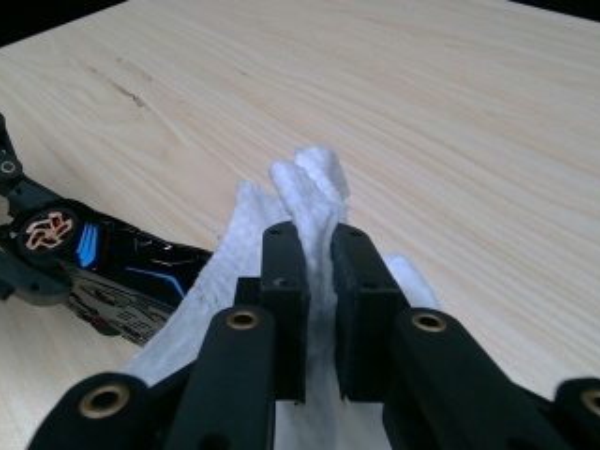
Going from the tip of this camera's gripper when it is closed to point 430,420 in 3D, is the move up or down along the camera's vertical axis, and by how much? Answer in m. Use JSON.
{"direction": "down", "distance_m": 0.017}

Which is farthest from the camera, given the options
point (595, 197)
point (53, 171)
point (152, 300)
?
point (53, 171)

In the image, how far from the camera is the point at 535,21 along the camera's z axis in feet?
1.211

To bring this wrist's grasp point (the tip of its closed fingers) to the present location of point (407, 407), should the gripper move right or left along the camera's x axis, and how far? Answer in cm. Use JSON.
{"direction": "right", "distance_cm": 1.7}

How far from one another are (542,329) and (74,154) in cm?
28.5

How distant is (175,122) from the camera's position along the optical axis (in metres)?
0.285

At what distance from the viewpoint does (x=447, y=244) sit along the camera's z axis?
0.690 ft

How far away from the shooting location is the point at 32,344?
17.7 cm

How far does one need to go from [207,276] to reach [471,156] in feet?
0.650

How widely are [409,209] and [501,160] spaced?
7.1cm

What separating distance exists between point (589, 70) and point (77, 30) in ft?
1.478

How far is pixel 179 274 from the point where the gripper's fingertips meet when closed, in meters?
0.039

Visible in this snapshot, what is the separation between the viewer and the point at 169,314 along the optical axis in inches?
4.78

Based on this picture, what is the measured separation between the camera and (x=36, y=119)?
0.293 metres

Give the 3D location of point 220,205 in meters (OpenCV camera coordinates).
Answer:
(-0.046, -0.011, 0.231)

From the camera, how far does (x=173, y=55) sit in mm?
351

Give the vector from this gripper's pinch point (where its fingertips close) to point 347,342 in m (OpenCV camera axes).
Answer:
(0.008, 0.014, -0.034)

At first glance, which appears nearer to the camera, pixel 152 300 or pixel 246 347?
pixel 246 347

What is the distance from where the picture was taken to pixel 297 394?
0.252 feet

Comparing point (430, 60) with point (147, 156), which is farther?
point (430, 60)

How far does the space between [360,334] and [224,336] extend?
0.026m

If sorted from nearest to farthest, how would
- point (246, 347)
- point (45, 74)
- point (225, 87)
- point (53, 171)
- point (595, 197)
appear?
1. point (246, 347)
2. point (595, 197)
3. point (53, 171)
4. point (225, 87)
5. point (45, 74)

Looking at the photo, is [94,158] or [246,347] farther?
[94,158]

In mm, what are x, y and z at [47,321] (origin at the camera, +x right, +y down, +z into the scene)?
(-120, 46, 184)

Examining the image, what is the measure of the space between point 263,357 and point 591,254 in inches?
8.09

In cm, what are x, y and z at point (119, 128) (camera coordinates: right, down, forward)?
(-13.0, -6.9, 28.2)

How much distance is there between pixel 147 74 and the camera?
331mm
